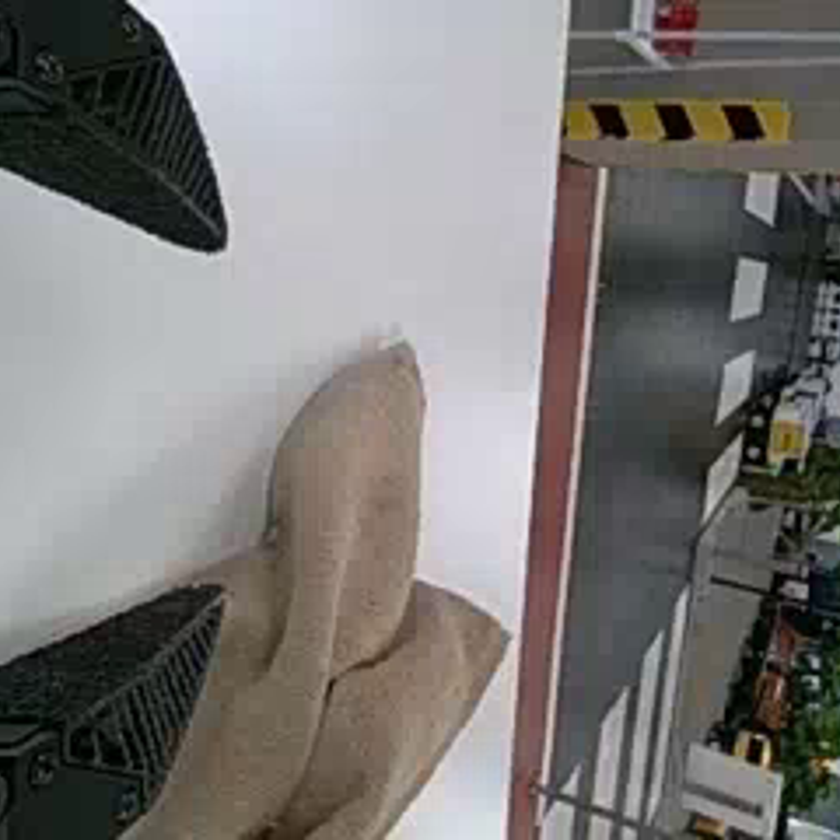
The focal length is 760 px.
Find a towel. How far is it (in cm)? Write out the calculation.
Pixel: (351, 561)
Edge pixels: (222, 566), (472, 715)
Size in pixels = √((472 - 222)² + (715 - 566)²) = 291 px
Physical size ≈ 15.0 cm
Depth = focal length · physical size / size in pixels = 760 · 15.0 / 291 = 39.2 cm
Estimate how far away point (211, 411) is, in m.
0.347
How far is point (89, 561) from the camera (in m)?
0.300
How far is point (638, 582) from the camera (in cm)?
492.0
